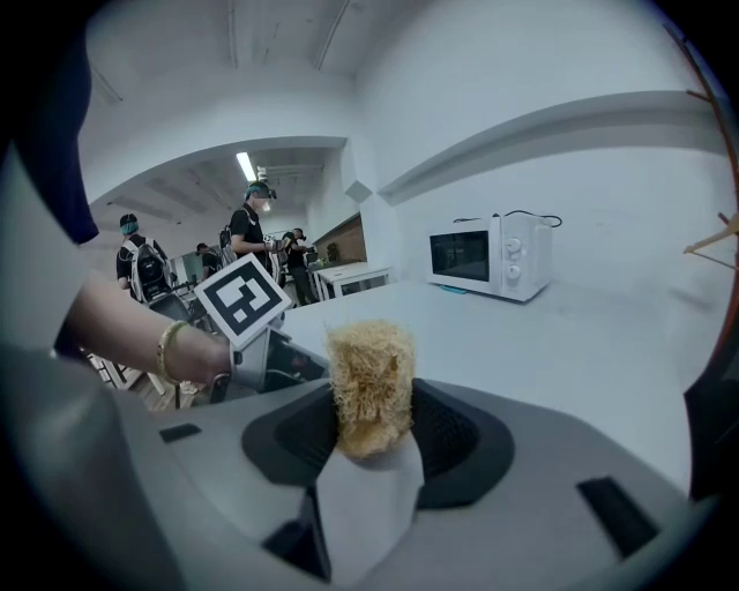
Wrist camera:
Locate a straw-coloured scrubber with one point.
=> (370, 375)
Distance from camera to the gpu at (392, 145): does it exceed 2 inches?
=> Gpu not found
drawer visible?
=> No
